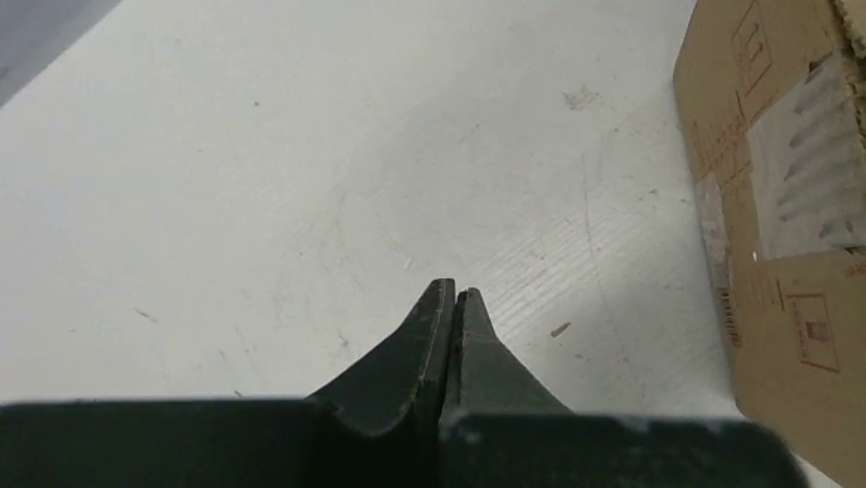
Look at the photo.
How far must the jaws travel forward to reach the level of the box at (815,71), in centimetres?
4.2
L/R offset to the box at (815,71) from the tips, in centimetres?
8.9 right
